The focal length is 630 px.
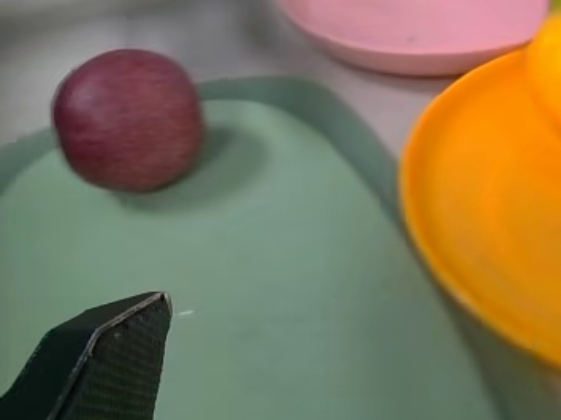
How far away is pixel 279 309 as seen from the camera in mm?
232

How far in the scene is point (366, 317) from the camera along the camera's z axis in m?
0.221

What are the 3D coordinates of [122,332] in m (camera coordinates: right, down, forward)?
(-0.020, 0.016, 0.080)

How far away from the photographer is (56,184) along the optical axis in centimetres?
30.6

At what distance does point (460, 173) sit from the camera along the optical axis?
0.863 ft

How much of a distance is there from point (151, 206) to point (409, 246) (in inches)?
4.60

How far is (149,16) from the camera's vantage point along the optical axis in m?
0.428

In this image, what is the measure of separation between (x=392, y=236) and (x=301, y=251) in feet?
0.119

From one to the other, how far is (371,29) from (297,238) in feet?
0.547

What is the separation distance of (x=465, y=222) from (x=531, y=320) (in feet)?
0.179

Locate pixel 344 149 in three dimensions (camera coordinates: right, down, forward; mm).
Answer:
(30, -28, 294)

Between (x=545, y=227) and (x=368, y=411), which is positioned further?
(x=545, y=227)

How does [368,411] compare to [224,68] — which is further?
[224,68]

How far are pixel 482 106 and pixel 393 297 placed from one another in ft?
0.366

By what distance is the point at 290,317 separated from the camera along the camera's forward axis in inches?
8.99

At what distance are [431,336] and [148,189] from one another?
13.4 cm

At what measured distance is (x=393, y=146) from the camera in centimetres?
29.2

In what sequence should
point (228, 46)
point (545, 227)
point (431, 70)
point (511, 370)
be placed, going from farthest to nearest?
1. point (228, 46)
2. point (431, 70)
3. point (545, 227)
4. point (511, 370)

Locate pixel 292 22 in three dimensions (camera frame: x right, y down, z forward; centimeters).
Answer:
(0.7, -10.2, 35.4)

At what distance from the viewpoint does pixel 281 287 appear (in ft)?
0.786

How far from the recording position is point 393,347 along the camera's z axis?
0.210 metres

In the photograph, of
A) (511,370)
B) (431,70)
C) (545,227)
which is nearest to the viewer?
(511,370)

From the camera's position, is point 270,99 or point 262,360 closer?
point 262,360
